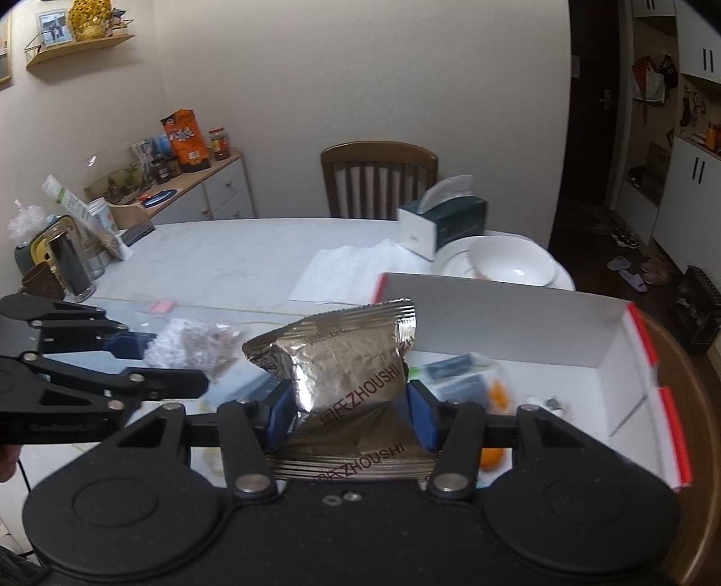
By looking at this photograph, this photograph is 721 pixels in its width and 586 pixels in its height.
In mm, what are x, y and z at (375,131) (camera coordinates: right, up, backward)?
(81, 648, -1110)

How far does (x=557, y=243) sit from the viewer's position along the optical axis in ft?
6.391

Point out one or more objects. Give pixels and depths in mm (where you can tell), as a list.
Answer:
- silver foil packet (343, 361): 131 mm
- red-edged box (649, 356)
- clear bag (194, 345)

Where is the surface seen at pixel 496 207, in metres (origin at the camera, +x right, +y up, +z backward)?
(0.561, 0.396, -1.190)

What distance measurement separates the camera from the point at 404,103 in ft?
3.337

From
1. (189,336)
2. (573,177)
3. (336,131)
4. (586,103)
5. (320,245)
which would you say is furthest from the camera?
(573,177)

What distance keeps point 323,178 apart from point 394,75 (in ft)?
1.589

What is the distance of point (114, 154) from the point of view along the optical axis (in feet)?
2.880

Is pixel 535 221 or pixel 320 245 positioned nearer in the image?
pixel 320 245

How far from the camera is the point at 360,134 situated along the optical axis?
112.8cm

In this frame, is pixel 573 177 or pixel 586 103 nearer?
pixel 586 103

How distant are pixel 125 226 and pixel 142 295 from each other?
45.6 centimetres

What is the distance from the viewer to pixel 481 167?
1.107m

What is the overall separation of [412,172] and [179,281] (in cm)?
89.9

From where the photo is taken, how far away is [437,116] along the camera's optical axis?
102.4cm

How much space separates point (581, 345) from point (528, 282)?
105 millimetres

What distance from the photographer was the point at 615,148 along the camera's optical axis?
1944 mm

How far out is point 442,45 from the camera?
0.844 meters
